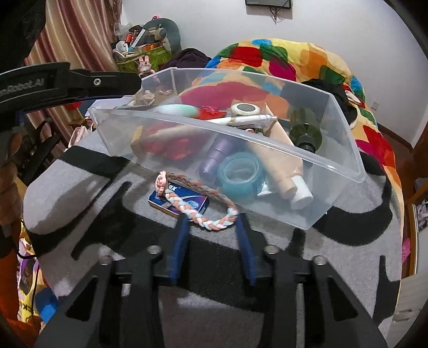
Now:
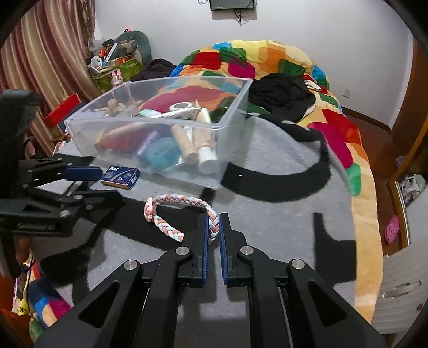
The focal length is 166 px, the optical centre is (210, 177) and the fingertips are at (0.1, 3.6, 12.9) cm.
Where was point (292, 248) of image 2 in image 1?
[364, 292]
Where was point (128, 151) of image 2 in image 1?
[182, 160]
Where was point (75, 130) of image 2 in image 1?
[100, 118]
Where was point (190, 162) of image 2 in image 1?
[285, 196]
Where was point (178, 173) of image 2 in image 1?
[259, 204]
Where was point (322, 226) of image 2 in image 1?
[384, 269]
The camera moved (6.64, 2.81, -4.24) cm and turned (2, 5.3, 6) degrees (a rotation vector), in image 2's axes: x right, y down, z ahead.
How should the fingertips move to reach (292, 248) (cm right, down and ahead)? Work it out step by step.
In image 1: (364, 292)
Lens distortion: too large to triangulate
Depth ≈ 11.7 cm
Right of the camera ≈ 6.8 cm
Down from the camera ≈ 5.9 cm
From the fingertips = (right, down, depth) - fingertips = (6.8, 5.9, 11.7) - (0.1, 3.6, 12.9) = (6.7, 2.3, -1.2) cm
If I closed now, would that point be between the fingertips? no
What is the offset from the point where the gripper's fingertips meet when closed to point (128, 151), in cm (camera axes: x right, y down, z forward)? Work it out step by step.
In image 1: (182, 160)
Lens distortion: too large to triangulate
Depth ≈ 17.0 cm
Right of the camera ≈ -9.3 cm
Down from the camera ≈ -3.0 cm
From the fingertips = (right, down, depth) - fingertips = (-9.3, -3.0, 17.0) - (0.1, 3.6, 12.9) = (-9.4, -6.6, 4.1) cm
If I closed now, would that point be between the fingertips? no
